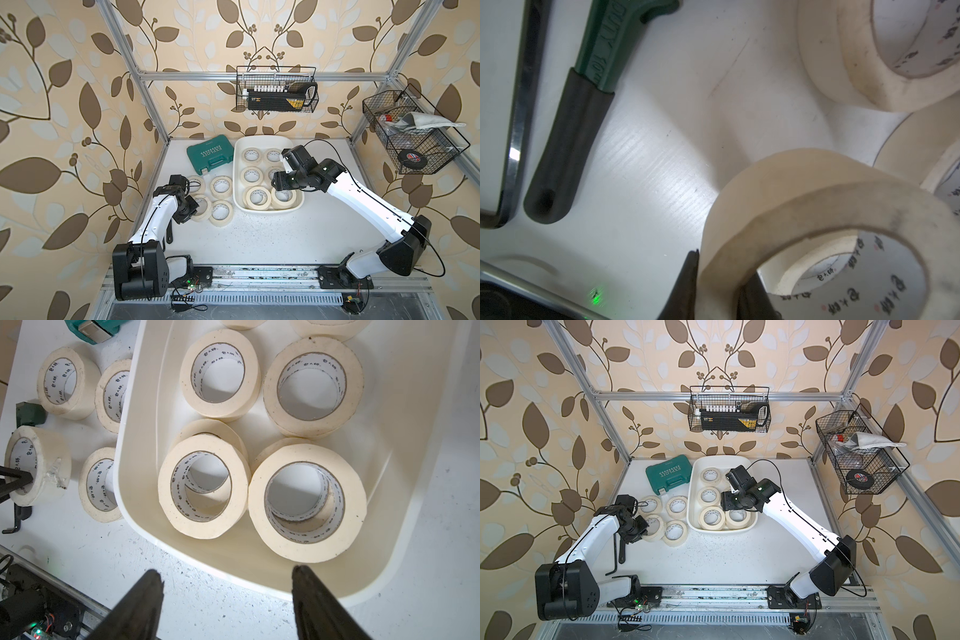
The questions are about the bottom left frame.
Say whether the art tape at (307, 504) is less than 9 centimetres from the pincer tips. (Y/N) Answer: N
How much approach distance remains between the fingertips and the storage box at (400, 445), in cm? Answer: ~13.6 centimetres
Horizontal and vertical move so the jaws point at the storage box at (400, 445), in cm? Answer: right by 18.4 centimetres / up by 1.1 centimetres
